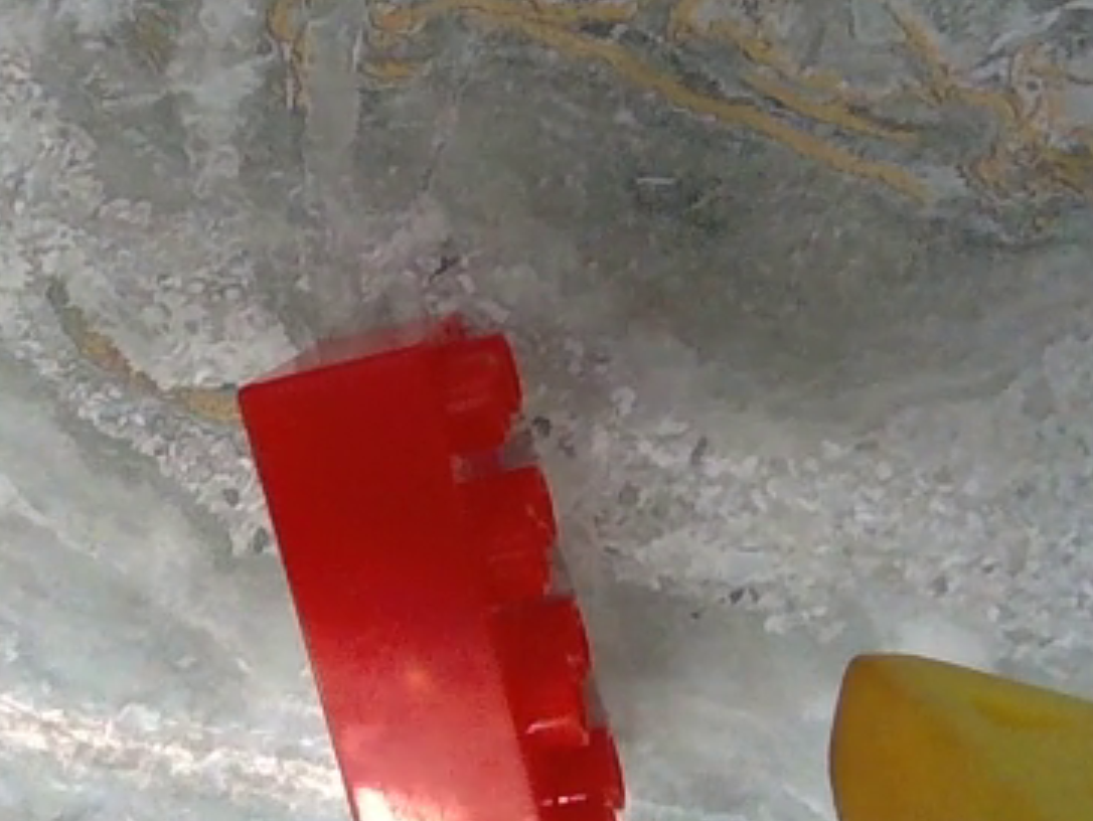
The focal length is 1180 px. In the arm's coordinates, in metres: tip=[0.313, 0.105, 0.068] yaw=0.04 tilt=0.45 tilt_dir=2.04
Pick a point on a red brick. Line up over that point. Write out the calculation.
Red brick: pixel (430, 698)
Spot straight below the gripper: (442, 632)
Error right in the picture ~ -0.001 m
Error up in the picture ~ -0.007 m
Picture right, in the arm's axes = (cos(yaw), sin(yaw)) = (cos(0.04), sin(0.04)) = (0.999, 0.040)
Picture up, in the arm's axes = (-sin(yaw), cos(yaw)) = (-0.040, 0.999)
Move = error right * picture right + error up * picture up = -0.001 * (0.999, 0.040) + (-0.007) * (-0.040, 0.999) = (-0.001, -0.007) m
Target = tip + move = (0.313, 0.105) + (-0.001, -0.007) = (0.312, 0.098) m
Length of the move = sqrt((-0.001)**2 + (-0.007)**2) = 0.007 m
Lined up already (within 0.02 m)? 0.007 < 0.02, so yes
